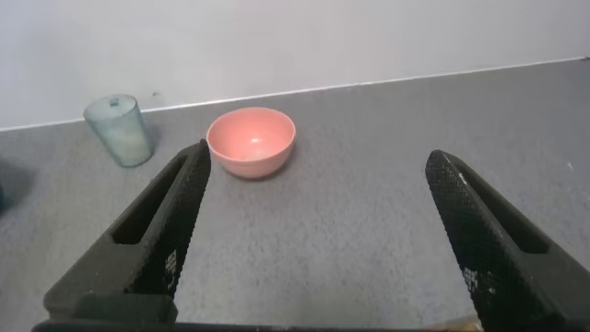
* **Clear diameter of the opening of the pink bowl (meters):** 0.14
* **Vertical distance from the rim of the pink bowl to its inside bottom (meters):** 0.06
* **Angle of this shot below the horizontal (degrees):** 43
